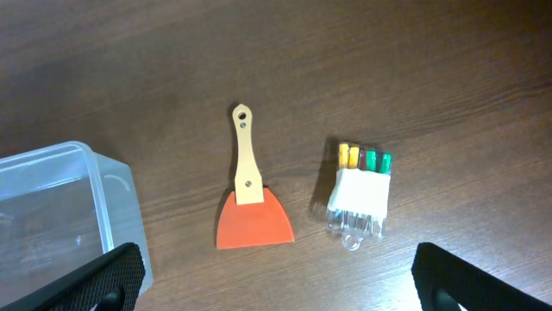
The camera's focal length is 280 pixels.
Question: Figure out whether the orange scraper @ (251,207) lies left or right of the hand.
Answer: left

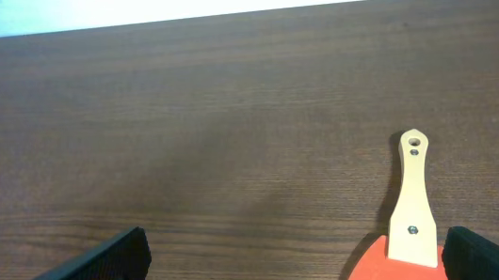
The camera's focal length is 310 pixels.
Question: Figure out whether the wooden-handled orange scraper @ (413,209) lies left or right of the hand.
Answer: right

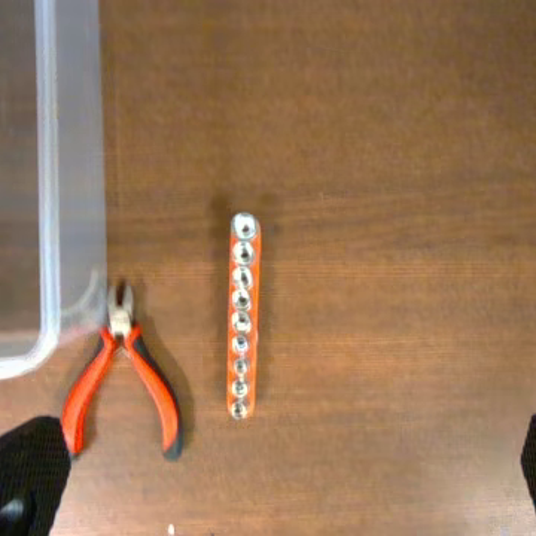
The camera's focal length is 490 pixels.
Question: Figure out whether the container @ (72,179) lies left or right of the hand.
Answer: left

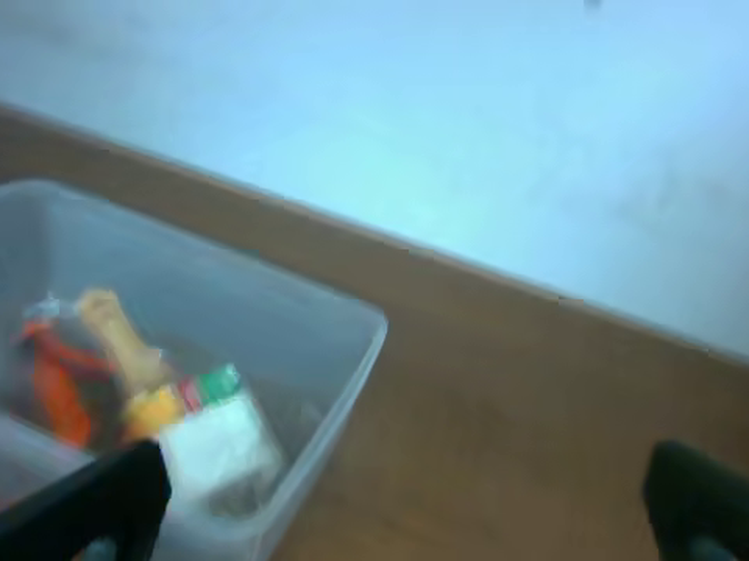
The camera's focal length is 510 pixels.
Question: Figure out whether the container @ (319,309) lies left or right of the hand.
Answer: left

